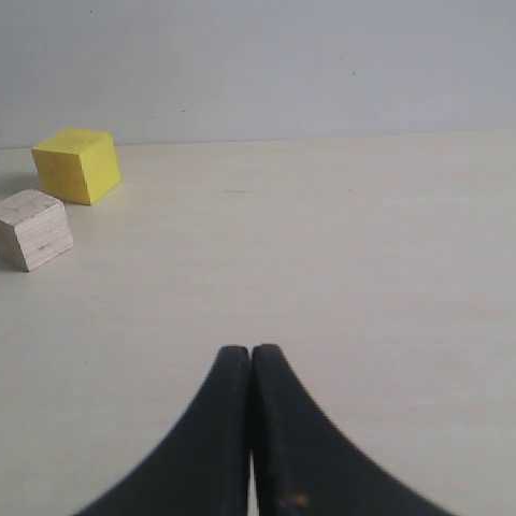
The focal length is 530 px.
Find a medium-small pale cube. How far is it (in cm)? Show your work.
Location: (28, 228)
Endpoints: (15, 195), (46, 262)
Size in the image = sqrt((46 - 15)^2 + (262 - 195)^2) = 74 px
Real size: about 6.8 cm
Depth = focal length * real size / size in the image = 530 * 6.8 / 74 = 48.7 cm
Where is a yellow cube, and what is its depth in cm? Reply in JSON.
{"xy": [75, 163], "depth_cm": 54.5}
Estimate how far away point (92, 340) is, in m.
0.395
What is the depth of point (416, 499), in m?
0.063
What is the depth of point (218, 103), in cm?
66.7
